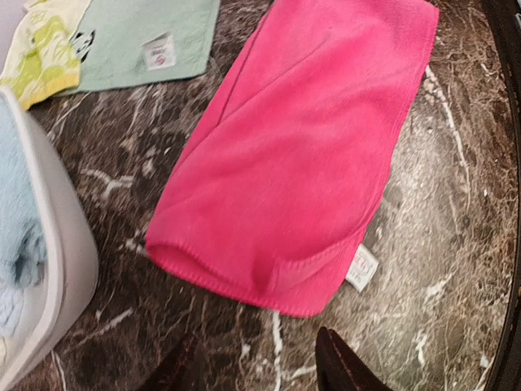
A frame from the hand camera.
Pick the one farther from the gripper's fingertips: the pale mint towel @ (115, 28) or the pink towel @ (270, 199)?
=> The pale mint towel.
Judging by the image, which way, down or up, should the white label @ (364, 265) go to reach the pale mint towel @ (115, 28)?
=> Up.
Going by the photo, to move the pink towel @ (270, 199) to where the white label is, would you go right or left?
=> Right.
For the white label to reach the pale mint towel @ (115, 28), which depth direction relative to the camera is needed: farther or closer?
=> Farther.
